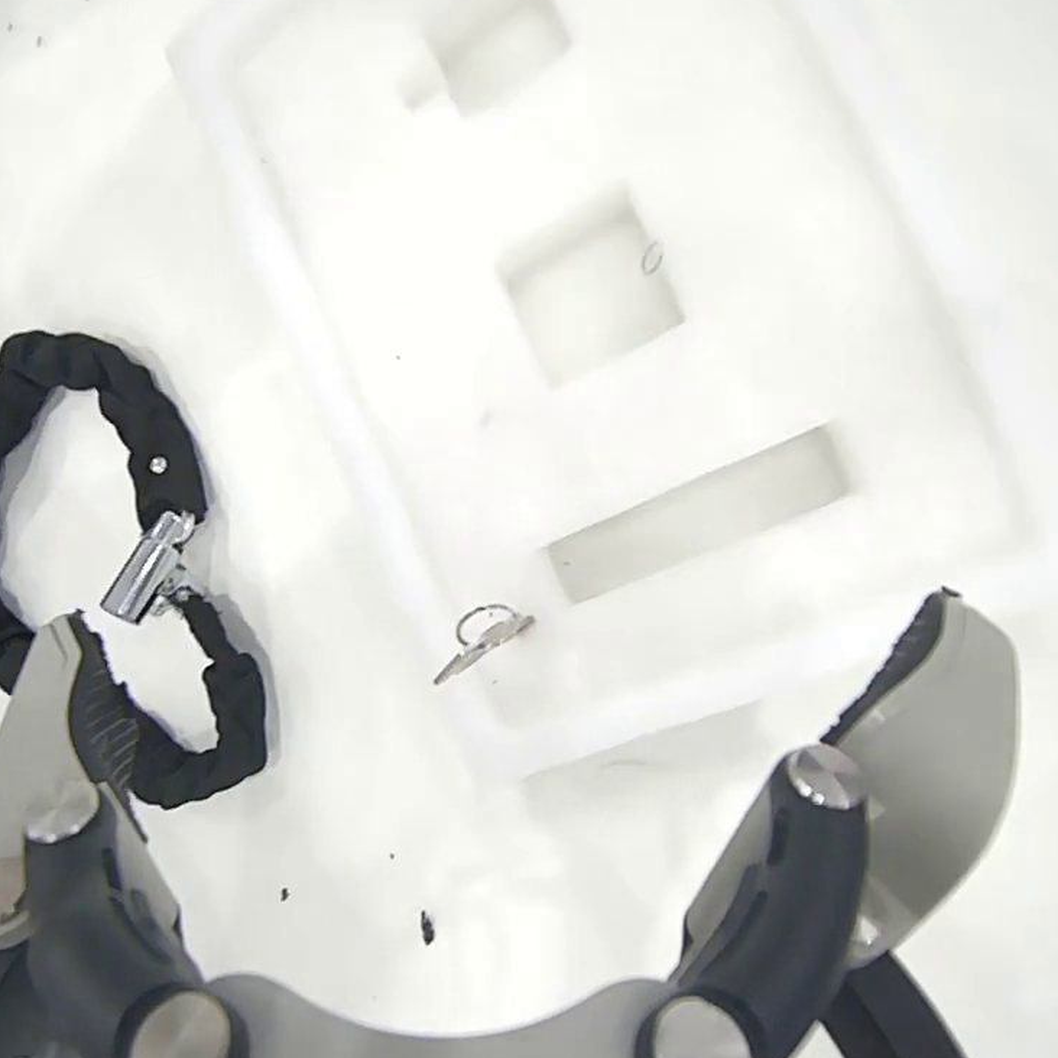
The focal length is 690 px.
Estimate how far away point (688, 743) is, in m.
0.264
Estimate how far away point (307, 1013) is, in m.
0.062
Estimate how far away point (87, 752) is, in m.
0.098
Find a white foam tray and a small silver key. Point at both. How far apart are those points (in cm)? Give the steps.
White foam tray: pixel (587, 203), depth ≈ 22.2 cm
Small silver key: pixel (503, 626), depth ≈ 24.3 cm
Difference across the image ≈ 14.3 cm
Depth difference = 24.3 - 22.2 = 2.1 cm
Distance = sqrt(difference across the image^2 + depth difference^2) = sqrt(14.3^2 + 2.1^2) = 14.5 cm
